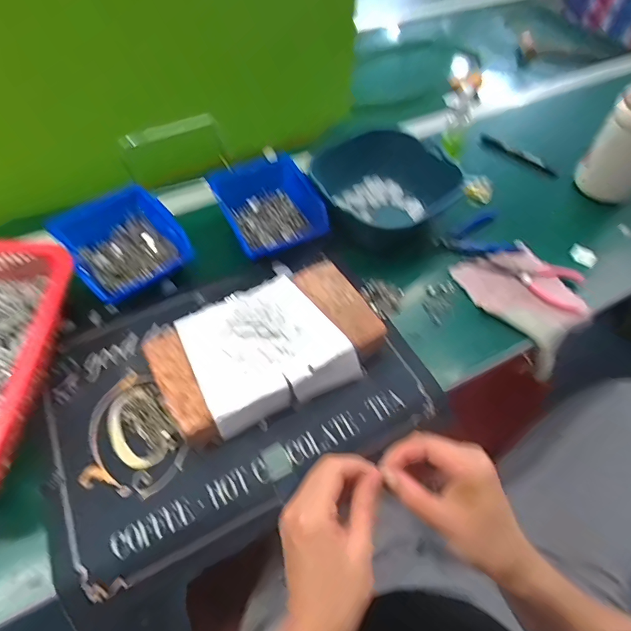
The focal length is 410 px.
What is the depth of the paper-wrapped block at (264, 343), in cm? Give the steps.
Edges: (162, 401), (370, 306)
Real size: about 24.2 cm
Size in the image = sqrt((370 - 162)^2 + (401 - 306)^2) = 229 px
Depth = focal length * real size / size in the image = 410 * 24.2 / 229 = 43.3 cm
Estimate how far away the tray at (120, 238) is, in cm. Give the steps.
Edges: (77, 272), (172, 215)
Real size: about 13.9 cm
Size in the image = sqrt((172 - 77)^2 + (272 - 215)^2) = 111 px
Depth = focal length * real size / size in the image = 410 * 13.9 / 111 = 51.3 cm
